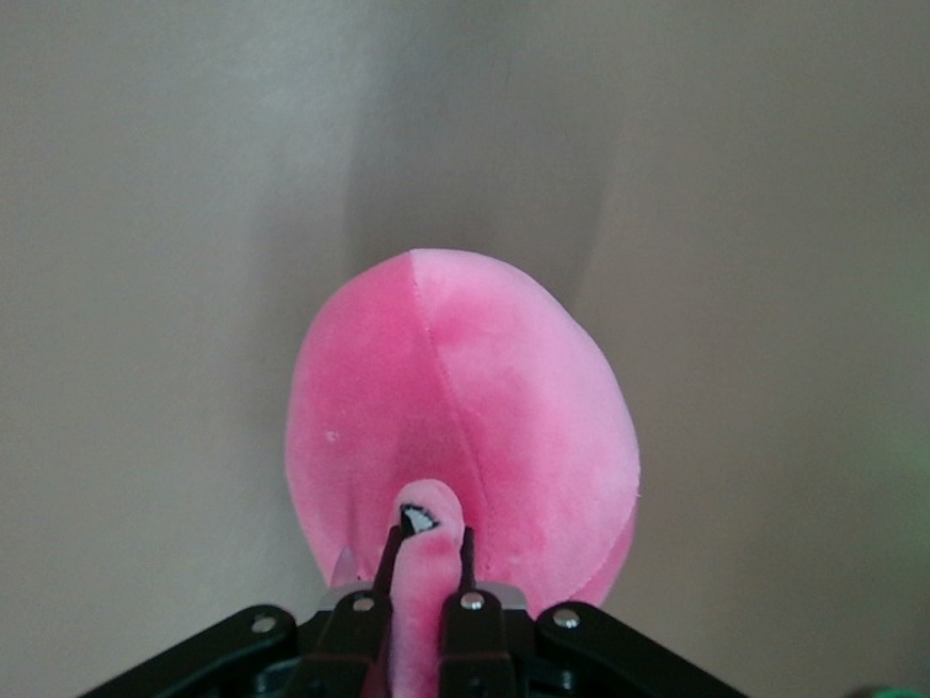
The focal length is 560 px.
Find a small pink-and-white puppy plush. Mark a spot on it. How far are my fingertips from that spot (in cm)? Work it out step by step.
Where the fingertips would meet: pixel (431, 556), depth ≈ 16.4 cm
Small pink-and-white puppy plush: pixel (454, 396), depth ≈ 17.2 cm
Forward = object depth - fingertip depth = 17.2 - 16.4 = 0.8 cm
Right of the fingertips ≈ 0.6 cm
Down from the fingertips ≈ -4.6 cm
Total distance = √(forward² + right² + down²) = √(0.8² + 0.6² + (-4.6)²) = 4.7 cm
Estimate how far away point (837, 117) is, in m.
0.393
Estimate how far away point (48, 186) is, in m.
0.309
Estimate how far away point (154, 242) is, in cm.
32.7
